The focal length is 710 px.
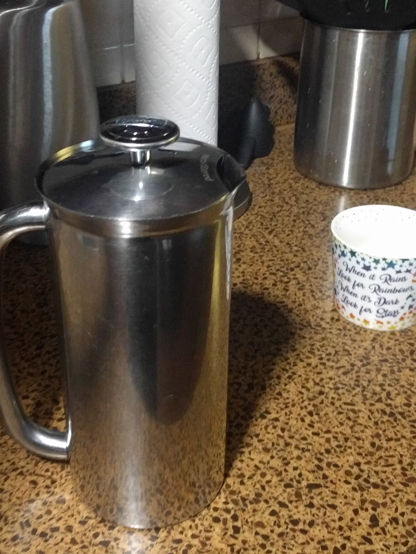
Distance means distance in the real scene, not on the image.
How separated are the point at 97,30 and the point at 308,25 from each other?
26 centimetres

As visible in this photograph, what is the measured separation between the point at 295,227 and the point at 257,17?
351 millimetres

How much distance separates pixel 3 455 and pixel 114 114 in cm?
51

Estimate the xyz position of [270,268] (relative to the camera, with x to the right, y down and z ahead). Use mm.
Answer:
(64, -9, 739)

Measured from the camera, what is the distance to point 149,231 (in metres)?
0.36

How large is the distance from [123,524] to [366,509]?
0.16 m

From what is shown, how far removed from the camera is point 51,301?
0.59 m

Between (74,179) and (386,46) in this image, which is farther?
(386,46)

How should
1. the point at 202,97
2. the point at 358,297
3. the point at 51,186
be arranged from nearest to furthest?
1. the point at 51,186
2. the point at 358,297
3. the point at 202,97

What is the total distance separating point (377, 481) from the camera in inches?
19.9

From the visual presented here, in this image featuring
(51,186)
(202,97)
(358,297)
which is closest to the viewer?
(51,186)

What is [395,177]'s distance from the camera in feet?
2.99

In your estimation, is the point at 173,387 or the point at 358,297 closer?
the point at 173,387

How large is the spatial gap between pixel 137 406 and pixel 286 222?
1.48ft

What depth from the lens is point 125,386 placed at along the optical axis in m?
0.41

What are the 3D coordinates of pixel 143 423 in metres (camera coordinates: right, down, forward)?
(-0.04, 0.09, 0.43)

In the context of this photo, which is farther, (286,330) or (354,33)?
(354,33)

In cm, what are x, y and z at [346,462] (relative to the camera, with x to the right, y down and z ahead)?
(10, 13, 52)

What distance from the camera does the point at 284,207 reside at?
859mm

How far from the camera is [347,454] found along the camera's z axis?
20.7 inches

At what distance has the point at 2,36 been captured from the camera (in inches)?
25.4

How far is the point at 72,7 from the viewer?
2.18ft

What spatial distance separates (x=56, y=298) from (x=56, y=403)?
0.16 m
